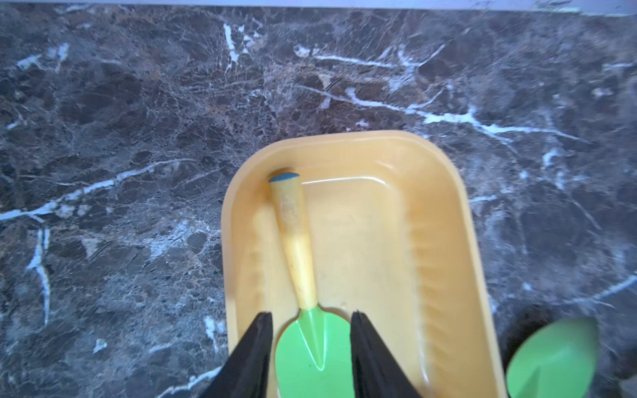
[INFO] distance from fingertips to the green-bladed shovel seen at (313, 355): 4.5 in
